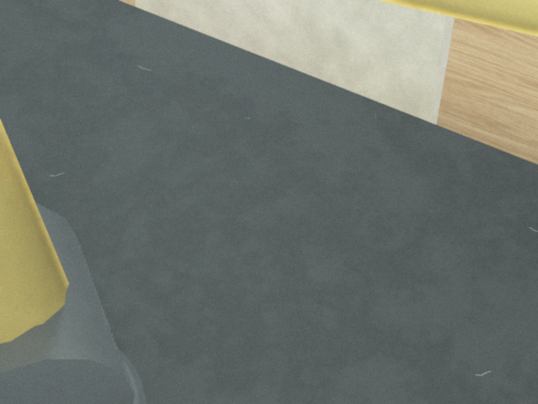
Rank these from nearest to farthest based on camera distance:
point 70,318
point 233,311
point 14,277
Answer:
point 14,277, point 70,318, point 233,311

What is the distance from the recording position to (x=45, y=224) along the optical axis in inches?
23.09

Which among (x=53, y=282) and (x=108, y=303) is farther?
(x=108, y=303)

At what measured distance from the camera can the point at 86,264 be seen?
60.9 centimetres

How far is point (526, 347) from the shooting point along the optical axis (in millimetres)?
707

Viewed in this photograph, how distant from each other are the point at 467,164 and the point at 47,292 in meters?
0.39

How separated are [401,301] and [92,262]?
20.3 centimetres

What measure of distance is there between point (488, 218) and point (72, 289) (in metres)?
0.33

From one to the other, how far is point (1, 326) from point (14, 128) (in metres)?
0.35

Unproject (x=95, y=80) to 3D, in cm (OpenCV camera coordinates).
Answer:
(-13.3, -9.3, 87.5)

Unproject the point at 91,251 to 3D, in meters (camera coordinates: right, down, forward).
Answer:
(-0.118, 0.033, 0.754)

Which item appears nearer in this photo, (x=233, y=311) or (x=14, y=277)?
(x=14, y=277)

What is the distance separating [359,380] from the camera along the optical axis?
687mm

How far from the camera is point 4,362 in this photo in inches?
20.21

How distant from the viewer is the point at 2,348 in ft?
1.70

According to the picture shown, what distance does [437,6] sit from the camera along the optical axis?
355mm

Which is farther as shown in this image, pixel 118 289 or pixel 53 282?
pixel 118 289

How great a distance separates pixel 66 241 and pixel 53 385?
0.297ft

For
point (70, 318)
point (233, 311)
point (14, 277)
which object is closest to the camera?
point (14, 277)

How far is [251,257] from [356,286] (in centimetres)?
7.2

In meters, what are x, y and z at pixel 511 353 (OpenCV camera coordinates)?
(0.150, 0.093, 0.704)

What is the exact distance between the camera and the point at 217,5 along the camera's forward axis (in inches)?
74.20

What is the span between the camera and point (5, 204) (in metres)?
0.48
